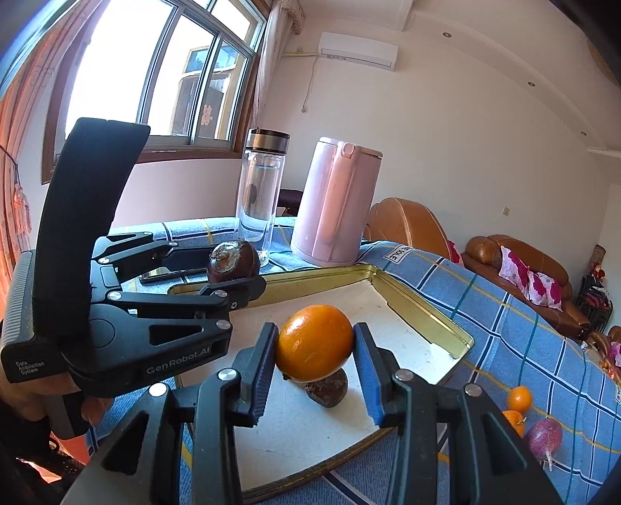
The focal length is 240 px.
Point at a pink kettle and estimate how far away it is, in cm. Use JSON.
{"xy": [341, 181], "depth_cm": 31.8}
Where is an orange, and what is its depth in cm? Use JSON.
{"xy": [315, 340], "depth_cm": 10.2}
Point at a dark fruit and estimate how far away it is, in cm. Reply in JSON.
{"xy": [233, 260], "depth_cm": 16.4}
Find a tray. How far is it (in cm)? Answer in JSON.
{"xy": [300, 439], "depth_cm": 14.3}
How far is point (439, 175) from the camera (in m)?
2.11
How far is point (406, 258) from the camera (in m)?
0.43
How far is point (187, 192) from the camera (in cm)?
142.7
